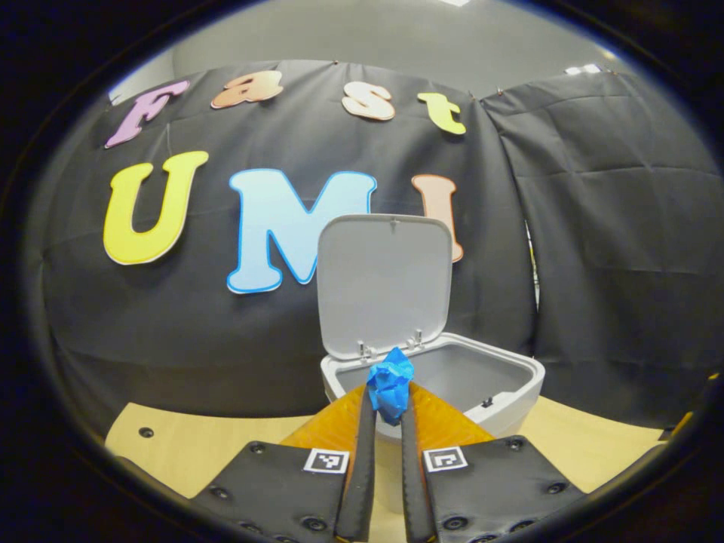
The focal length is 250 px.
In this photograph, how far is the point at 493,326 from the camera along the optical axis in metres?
0.78

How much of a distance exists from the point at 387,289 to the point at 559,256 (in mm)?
773

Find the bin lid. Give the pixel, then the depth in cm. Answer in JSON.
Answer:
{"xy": [384, 283], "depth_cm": 30.9}

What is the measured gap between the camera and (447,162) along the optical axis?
0.80m

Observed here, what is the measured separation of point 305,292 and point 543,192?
983 mm

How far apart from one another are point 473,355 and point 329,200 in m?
0.51

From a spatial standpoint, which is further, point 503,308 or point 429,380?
point 503,308

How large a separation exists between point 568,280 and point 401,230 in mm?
740

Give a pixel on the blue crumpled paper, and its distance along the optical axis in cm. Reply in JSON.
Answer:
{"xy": [391, 383], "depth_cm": 11.9}

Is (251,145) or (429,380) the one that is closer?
(429,380)

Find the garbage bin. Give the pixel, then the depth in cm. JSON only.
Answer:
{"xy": [499, 381], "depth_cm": 22.9}

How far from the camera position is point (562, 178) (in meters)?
0.63

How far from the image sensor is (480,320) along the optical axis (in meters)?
0.78

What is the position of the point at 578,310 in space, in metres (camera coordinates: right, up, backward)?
(0.725, -0.142, -0.559)

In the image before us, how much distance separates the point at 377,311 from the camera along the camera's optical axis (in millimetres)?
310

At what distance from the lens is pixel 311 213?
0.57 meters

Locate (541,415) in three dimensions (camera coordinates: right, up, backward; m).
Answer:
(0.420, -0.388, -0.352)

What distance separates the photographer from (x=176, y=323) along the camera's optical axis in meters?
0.44

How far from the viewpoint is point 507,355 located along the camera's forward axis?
226 mm

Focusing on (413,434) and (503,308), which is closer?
(413,434)

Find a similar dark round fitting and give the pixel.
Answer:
[146, 432]
